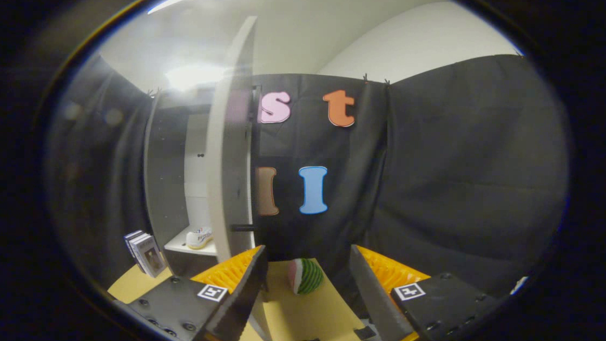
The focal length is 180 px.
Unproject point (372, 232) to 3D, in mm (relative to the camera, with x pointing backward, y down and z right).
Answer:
(-958, 431, 420)

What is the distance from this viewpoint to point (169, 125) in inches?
21.01

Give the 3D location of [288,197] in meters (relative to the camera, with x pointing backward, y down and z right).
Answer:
(-0.963, 0.172, -0.083)

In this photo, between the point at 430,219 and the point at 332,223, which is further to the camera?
the point at 332,223

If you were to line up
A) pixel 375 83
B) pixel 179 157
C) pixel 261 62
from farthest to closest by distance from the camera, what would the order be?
pixel 261 62 → pixel 375 83 → pixel 179 157

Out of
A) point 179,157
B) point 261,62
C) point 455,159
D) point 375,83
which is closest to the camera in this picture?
point 455,159

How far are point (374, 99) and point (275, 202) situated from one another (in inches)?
35.36

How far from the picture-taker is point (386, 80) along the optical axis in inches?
36.74

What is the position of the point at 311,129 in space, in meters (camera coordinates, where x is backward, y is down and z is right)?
(-0.951, -0.258, 0.044)

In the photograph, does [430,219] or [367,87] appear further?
[367,87]

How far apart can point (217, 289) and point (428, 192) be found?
846mm

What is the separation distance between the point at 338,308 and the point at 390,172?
82.2 centimetres

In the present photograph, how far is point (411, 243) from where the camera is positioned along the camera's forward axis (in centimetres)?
68.3

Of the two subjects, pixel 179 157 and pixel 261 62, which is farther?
pixel 261 62

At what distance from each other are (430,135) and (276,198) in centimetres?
87.9

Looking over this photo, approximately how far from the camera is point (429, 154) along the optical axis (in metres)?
0.655

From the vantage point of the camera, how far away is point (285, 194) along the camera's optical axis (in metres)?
0.962

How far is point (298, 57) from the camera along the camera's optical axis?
5.576 feet

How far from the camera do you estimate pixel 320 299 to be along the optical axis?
571 millimetres

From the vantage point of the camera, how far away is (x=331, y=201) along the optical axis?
38.32 inches

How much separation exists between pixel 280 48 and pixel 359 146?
5.371 feet

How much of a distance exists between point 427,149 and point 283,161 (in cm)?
73.9

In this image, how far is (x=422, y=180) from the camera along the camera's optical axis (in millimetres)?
689
